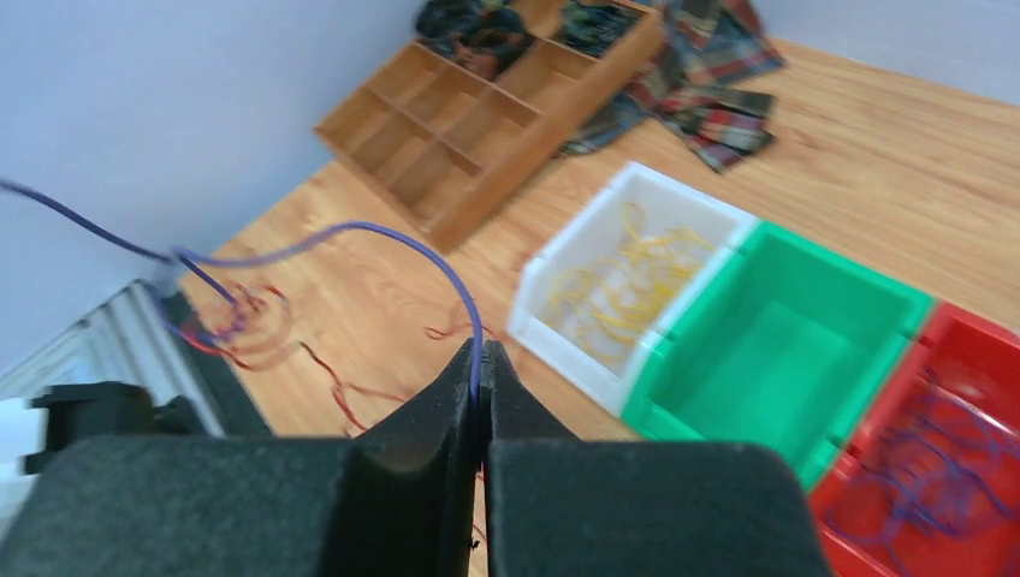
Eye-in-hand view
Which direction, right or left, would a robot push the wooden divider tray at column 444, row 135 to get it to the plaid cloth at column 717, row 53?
Right.
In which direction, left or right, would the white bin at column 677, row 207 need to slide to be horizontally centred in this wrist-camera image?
Left.
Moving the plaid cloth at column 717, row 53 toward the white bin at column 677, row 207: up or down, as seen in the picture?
Down.
